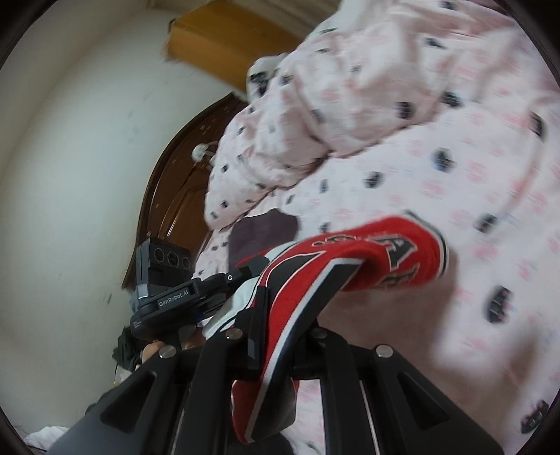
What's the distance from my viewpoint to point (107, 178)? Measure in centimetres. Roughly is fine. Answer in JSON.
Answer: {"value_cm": 118}
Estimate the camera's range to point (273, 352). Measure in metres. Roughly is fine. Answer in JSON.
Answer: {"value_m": 0.07}
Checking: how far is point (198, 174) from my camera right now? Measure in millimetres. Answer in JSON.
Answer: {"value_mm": 1406}
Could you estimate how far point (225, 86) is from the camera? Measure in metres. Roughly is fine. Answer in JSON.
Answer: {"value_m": 1.50}
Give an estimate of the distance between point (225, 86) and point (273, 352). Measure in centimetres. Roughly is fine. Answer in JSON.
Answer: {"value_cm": 200}
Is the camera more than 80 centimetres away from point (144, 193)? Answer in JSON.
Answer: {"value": true}
